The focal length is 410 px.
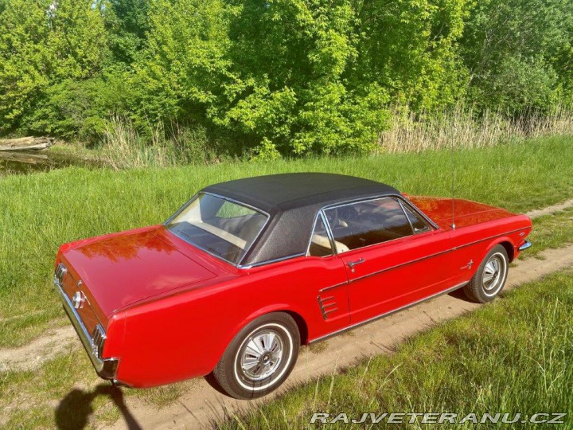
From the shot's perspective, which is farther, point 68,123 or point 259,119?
point 68,123

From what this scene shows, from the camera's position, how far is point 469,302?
4363mm

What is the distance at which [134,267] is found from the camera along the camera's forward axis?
2.96m

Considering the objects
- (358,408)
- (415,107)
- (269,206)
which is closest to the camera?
(358,408)

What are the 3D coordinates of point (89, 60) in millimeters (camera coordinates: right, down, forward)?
(-14832, -11596, 30562)

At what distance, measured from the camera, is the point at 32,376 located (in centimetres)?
310

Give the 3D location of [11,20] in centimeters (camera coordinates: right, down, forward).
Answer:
(-1963, -1389, 2897)

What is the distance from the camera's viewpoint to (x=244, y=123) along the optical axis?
1361 cm

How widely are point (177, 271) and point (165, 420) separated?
3.19 feet

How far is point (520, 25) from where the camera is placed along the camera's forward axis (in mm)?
21156

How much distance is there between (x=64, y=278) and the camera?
330 centimetres

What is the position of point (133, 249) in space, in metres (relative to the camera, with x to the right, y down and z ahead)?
(-1.25, 0.28, 3.32)

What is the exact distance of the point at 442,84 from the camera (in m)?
19.3

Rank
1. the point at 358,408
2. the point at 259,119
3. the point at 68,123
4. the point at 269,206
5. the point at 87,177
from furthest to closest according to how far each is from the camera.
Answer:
the point at 68,123 > the point at 259,119 > the point at 87,177 > the point at 269,206 > the point at 358,408

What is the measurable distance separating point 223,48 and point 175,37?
11.4 metres

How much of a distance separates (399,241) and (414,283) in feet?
1.38

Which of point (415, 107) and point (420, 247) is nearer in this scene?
point (420, 247)

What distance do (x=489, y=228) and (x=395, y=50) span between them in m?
13.0

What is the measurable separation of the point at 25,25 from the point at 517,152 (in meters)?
32.6

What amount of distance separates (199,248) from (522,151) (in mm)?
12831

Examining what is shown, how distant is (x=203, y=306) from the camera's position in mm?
2578

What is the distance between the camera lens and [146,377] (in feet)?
8.13

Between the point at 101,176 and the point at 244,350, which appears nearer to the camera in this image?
the point at 244,350
